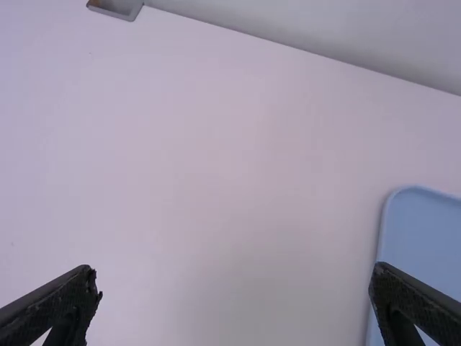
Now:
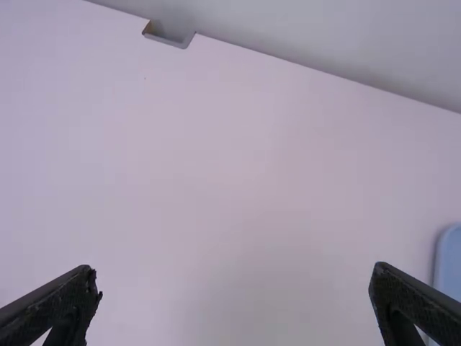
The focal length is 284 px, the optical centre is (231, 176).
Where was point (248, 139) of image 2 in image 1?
[198, 112]
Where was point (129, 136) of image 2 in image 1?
[73, 113]
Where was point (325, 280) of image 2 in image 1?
[274, 247]
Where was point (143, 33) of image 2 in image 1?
[87, 5]
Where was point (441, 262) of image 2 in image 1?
[385, 224]
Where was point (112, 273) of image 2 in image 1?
[56, 252]
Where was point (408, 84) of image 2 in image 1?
[360, 53]
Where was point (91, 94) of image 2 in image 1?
[31, 70]
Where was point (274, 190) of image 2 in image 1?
[223, 162]
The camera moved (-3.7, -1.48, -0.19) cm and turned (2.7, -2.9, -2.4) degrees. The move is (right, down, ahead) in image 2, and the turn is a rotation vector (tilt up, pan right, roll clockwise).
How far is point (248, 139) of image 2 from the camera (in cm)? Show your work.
Match in image 1: (198, 112)
Lens distortion: small
With the camera's turn undone = (198, 112) rotated by (-2.7, 2.9, 2.4) degrees = (215, 125)
Parallax in x = 215 - 248 = -33 px
Pixels from centre = 215 - 231 = -16 px
Depth = (focal length × move right - pixels from centre × move ahead) / parallax = (284 × (-3.7) - (-16) × (-0.19)) / (-33) = (-1050.8 - 3.04) / (-33) = -1053.84 / (-33) = 31.9 cm
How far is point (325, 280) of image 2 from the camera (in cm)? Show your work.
Match in image 1: (274, 247)
Lens distortion: small
With the camera's turn undone = (274, 247) rotated by (-2.7, 2.9, 2.4) degrees = (286, 264)
Parallax in x = 286 - 325 = -39 px
Pixels from centre = 286 - 231 = 55 px
Depth = (focal length × move right - pixels from centre × move ahead) / parallax = (284 × (-3.7) - 55 × (-0.19)) / (-39) = (-1050.8 - (-10.45)) / (-39) = -1040.35 / (-39) = 26.7 cm
